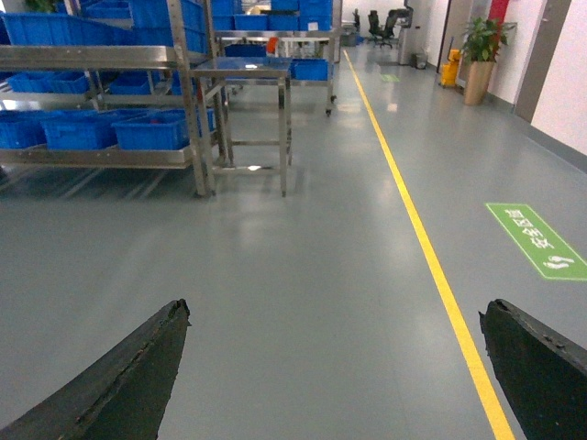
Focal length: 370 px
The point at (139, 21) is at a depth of 2.20 m.
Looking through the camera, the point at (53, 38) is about 1.87 m away.
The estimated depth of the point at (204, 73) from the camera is 2.01 m.
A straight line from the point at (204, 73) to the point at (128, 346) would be 2.18 m long.
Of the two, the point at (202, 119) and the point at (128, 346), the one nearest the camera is the point at (128, 346).
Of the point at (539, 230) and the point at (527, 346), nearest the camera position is the point at (527, 346).
